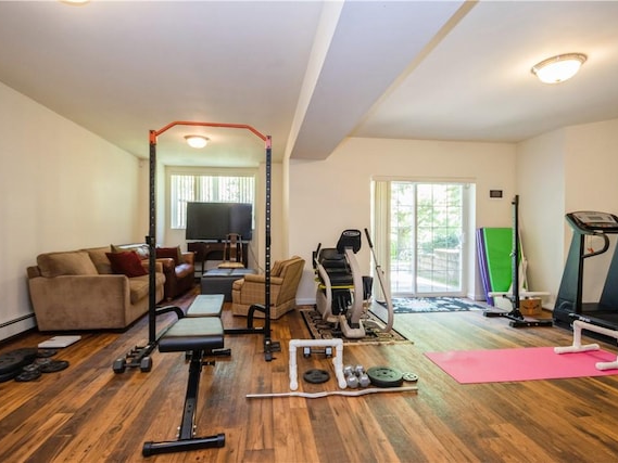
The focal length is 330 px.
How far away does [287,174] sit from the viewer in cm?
522

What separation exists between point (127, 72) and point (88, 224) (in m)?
2.75

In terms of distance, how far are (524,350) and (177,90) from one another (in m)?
4.37

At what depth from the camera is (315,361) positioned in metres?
2.89

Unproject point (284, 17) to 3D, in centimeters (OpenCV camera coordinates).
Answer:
(-17, -144, 218)

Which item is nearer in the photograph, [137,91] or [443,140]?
[137,91]

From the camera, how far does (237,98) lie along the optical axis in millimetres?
3505

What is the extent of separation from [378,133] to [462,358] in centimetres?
324

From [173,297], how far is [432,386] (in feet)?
13.9

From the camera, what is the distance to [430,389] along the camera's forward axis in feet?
8.08

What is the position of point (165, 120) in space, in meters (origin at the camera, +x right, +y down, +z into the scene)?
(-1.88, -1.45, 4.20)

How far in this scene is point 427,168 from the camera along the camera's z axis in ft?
17.3

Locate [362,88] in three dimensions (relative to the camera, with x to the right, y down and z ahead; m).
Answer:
(0.40, -1.08, 2.46)

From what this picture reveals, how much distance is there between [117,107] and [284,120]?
6.51 ft

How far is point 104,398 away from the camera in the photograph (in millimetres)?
2214

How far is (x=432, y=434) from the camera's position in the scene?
6.33ft

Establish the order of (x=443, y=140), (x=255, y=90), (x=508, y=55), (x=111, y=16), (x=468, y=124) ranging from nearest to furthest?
(x=111, y=16)
(x=508, y=55)
(x=255, y=90)
(x=468, y=124)
(x=443, y=140)

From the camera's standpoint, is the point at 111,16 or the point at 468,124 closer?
the point at 111,16

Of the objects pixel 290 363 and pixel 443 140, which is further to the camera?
pixel 443 140

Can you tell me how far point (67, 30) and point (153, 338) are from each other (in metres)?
2.57

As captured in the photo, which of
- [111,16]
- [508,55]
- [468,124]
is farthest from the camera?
[468,124]

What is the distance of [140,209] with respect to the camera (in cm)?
667

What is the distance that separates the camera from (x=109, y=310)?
3.54m
